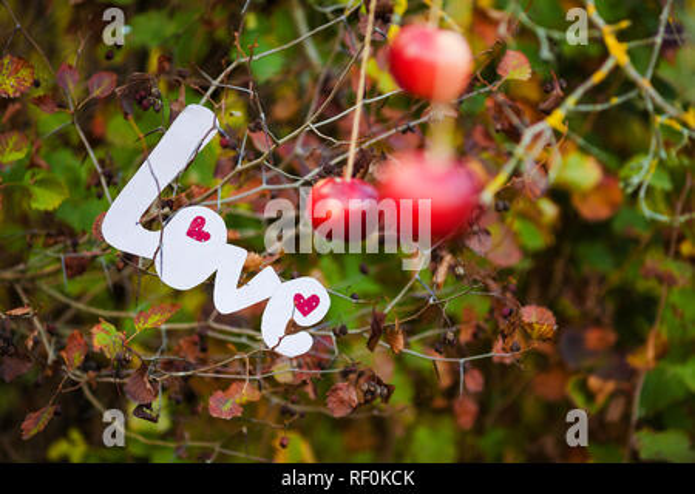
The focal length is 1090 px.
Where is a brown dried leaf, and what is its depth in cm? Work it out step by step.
Pixel: (232, 400)
Endpoints: (209, 411), (255, 388)
Size in the image = √((255 - 209)² + (411 - 388)²) = 51 px
Actual size ≈ 4.0 cm
Distance from the camera = focal length × actual size / size in the image = 1090 × 4.0 / 51 = 85.5 cm
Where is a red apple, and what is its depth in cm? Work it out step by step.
Pixel: (434, 187)
Endpoints: (385, 169), (474, 210)
Size in the image = √((474 - 385)² + (210 - 169)²) = 98 px
Actual size ≈ 5.9 cm
Distance from the camera = focal length × actual size / size in the image = 1090 × 5.9 / 98 = 65.6 cm
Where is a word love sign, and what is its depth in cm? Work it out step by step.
Pixel: (207, 241)
Endpoints: (139, 170), (306, 349)
Size in the image = √((306 - 139)² + (349 - 170)²) = 245 px
Actual size ≈ 18.3 cm
Distance from the camera = focal length × actual size / size in the image = 1090 × 18.3 / 245 = 81.4 cm
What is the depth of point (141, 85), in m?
0.87
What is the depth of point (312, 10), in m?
1.23
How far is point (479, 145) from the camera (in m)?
1.02
